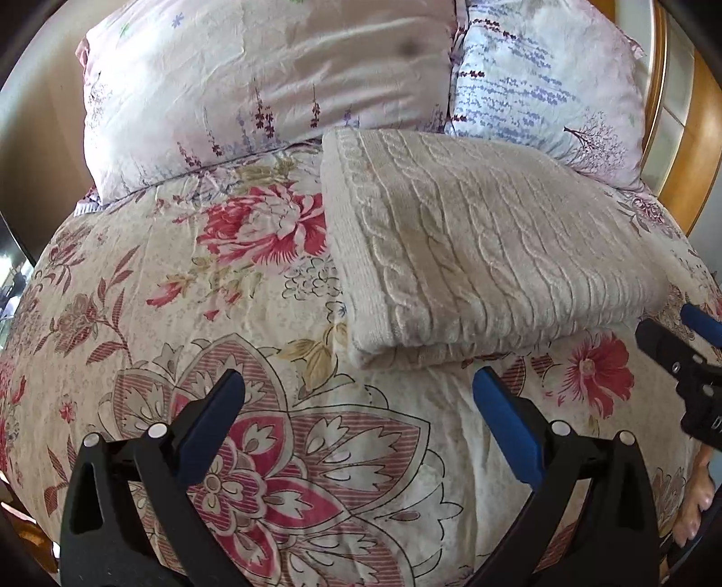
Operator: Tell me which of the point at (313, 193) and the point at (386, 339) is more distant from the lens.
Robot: the point at (313, 193)
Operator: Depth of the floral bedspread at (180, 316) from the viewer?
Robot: 15 centimeters
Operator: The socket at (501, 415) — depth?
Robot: no socket in view
